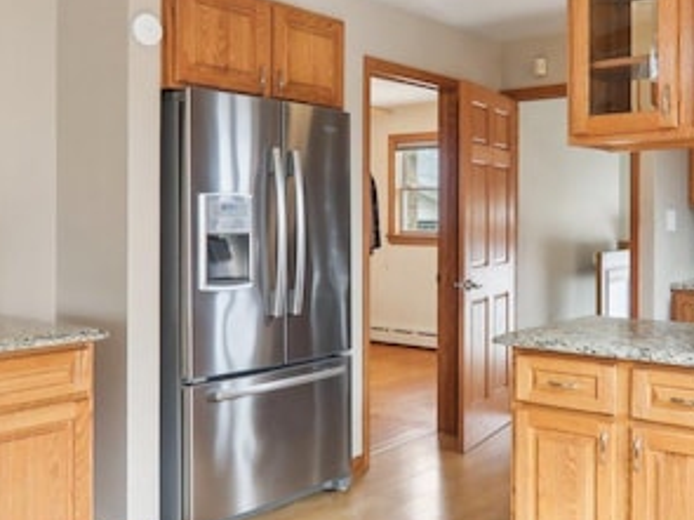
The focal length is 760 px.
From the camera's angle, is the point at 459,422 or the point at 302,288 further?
the point at 459,422

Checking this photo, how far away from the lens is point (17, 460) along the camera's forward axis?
8.46ft

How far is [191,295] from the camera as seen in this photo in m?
3.01

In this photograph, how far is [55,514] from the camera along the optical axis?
2.67m

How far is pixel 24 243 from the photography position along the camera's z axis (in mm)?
3242

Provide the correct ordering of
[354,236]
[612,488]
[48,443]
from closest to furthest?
[612,488], [48,443], [354,236]

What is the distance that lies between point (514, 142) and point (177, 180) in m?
2.34

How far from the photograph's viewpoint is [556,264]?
551cm

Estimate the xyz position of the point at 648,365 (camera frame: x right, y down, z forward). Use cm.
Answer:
(87, 30, 211)

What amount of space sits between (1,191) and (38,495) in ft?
3.98

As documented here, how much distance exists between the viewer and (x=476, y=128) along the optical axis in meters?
4.19

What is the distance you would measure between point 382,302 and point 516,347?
5.46 meters

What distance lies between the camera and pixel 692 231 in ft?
14.9

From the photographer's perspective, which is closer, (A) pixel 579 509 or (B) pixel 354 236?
(A) pixel 579 509

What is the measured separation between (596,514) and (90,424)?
5.57ft

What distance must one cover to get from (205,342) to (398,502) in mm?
1182

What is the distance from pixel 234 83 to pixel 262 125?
229mm

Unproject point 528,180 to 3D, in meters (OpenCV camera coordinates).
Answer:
(1.29, -0.57, 5.27)

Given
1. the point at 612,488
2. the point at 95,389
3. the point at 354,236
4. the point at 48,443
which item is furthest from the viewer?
the point at 354,236

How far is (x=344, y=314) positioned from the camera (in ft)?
11.7

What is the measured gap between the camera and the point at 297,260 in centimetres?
329

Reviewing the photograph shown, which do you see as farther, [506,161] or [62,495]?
[506,161]

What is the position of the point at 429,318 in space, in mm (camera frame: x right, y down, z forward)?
(824, 567, 7398)
